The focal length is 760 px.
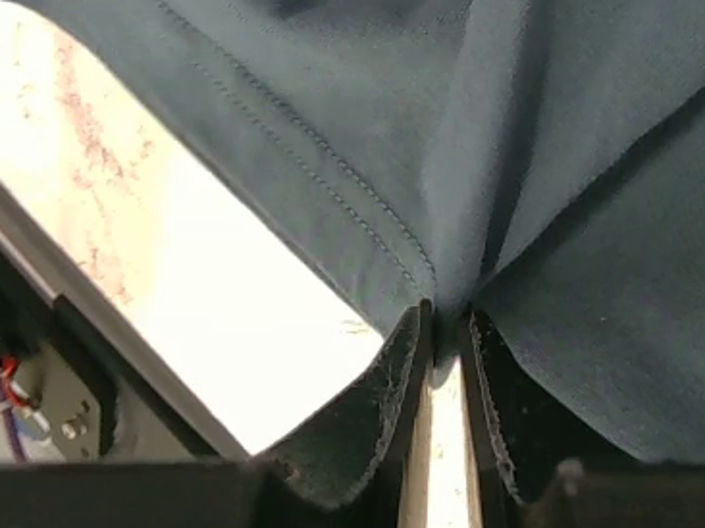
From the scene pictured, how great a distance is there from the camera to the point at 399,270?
0.170 m

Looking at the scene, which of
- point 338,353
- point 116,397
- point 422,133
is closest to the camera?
point 422,133

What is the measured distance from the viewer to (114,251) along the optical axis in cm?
29.8

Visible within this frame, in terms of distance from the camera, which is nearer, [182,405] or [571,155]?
[571,155]

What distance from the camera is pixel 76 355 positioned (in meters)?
0.356

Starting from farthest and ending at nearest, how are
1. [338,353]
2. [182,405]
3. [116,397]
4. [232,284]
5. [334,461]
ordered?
[116,397]
[182,405]
[232,284]
[338,353]
[334,461]

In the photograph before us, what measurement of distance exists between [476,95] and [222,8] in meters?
0.065

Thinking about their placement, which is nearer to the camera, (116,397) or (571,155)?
(571,155)

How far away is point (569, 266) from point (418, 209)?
35 mm

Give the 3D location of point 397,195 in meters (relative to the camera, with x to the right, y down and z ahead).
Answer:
(0.010, -0.015, 0.164)

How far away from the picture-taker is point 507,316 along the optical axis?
0.155 m

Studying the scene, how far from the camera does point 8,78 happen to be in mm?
303

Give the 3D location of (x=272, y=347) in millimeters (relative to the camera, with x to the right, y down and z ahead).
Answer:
(-24, 26, 245)

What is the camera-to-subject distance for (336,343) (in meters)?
0.218

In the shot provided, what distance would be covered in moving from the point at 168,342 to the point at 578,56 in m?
0.217

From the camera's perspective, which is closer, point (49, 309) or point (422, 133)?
point (422, 133)

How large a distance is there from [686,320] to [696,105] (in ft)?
0.132

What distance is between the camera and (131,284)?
299 mm

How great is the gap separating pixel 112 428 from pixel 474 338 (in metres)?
0.274

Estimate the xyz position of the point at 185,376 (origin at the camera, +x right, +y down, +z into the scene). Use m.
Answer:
(-0.062, 0.042, 0.299)

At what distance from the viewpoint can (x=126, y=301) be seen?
0.309 meters

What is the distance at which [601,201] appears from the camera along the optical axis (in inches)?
5.14

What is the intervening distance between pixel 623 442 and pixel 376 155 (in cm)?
7.8
